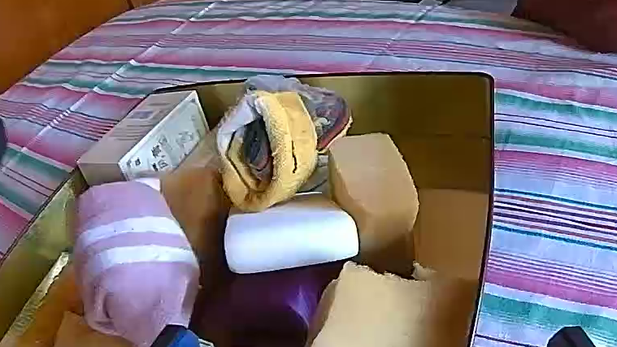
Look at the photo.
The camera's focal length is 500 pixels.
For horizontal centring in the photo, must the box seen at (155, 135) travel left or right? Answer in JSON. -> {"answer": "right"}
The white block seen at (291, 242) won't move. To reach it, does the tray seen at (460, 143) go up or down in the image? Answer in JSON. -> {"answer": "down"}
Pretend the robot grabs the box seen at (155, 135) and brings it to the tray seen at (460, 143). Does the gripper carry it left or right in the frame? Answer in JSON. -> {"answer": "right"}
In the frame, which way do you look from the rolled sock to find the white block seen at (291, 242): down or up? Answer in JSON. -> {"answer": "down"}
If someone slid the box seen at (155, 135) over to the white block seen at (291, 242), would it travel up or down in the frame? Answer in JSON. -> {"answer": "down"}
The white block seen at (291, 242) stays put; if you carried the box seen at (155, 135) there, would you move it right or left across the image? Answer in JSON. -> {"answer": "right"}
